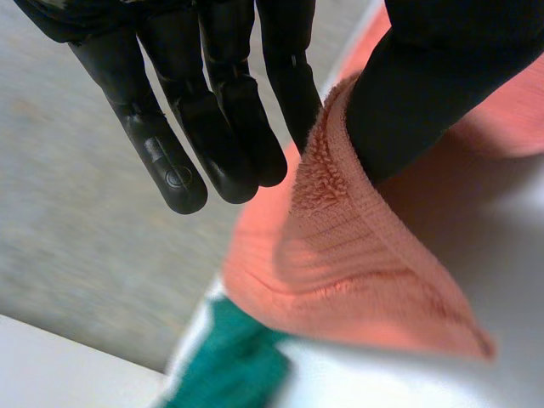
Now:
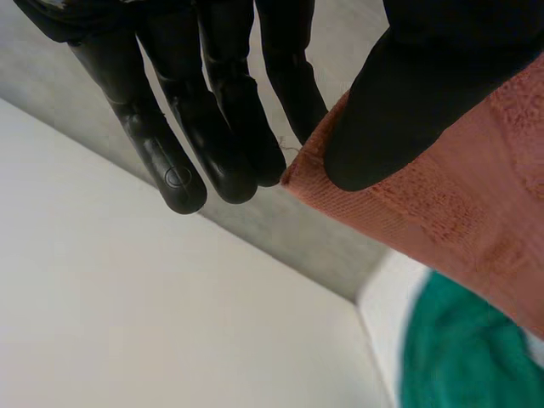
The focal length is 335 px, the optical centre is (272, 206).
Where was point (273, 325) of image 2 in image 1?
out of view
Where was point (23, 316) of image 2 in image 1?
out of view
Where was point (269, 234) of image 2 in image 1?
[30, 294]
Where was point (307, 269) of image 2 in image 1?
[96, 337]
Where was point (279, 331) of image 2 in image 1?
out of view
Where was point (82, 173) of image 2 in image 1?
out of view
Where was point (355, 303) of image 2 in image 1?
[166, 377]
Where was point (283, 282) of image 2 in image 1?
[33, 368]
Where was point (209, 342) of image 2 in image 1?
out of view
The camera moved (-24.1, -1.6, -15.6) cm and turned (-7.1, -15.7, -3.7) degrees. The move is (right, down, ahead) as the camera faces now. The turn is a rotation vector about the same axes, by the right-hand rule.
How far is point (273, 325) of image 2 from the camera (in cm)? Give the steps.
Same point in image 1: out of view, so can't triangulate
Depth ≈ 60.6 cm
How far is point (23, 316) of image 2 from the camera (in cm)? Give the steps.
Same point in image 1: out of view, so can't triangulate
Depth ≈ 39.3 cm
